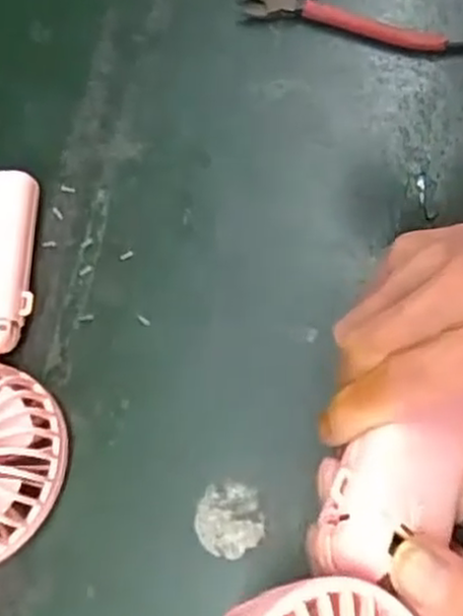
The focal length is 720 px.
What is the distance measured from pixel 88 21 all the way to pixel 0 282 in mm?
180

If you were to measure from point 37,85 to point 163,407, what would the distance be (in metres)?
0.21

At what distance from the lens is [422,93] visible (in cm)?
39.6

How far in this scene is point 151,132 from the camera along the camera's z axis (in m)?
0.42

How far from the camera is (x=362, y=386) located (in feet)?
0.90

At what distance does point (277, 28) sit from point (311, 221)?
12.8cm

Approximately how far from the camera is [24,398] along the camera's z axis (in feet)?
1.18

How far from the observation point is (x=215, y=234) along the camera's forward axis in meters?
0.40

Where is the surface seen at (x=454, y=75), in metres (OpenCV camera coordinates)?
(0.131, -0.136, 0.394)

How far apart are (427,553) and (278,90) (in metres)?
0.27

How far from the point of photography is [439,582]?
0.24 m

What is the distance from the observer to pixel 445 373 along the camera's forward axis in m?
0.26

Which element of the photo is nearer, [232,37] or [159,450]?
[159,450]

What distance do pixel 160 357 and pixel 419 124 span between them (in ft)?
0.63

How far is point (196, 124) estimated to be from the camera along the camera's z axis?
16.46 inches

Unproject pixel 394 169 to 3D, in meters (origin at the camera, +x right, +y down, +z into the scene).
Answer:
(0.091, -0.077, 0.388)

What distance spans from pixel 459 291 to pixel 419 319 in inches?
0.70

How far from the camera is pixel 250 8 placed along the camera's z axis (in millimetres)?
426

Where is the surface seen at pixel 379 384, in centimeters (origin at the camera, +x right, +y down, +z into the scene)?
(5.4, 2.7, 26.8)
